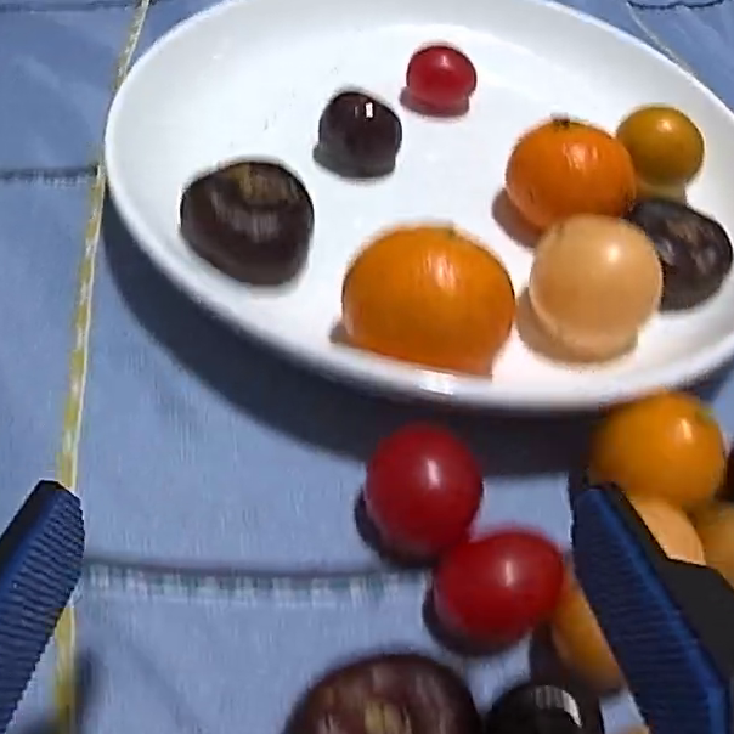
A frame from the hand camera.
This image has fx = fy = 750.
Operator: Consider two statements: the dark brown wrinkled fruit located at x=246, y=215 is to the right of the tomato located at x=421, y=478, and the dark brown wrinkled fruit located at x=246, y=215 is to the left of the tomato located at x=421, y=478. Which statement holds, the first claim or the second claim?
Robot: the second claim
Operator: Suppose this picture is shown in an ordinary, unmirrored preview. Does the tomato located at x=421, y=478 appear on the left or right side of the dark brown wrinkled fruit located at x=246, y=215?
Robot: right
